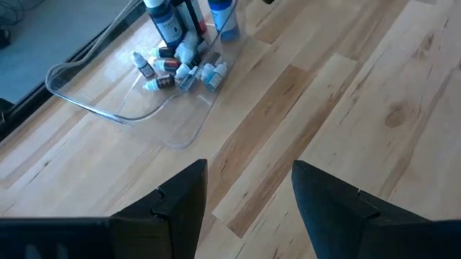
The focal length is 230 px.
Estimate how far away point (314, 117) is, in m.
0.301
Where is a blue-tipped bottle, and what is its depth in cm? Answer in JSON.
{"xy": [233, 31], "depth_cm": 36.7}
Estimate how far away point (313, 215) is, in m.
0.085
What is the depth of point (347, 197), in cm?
7.0
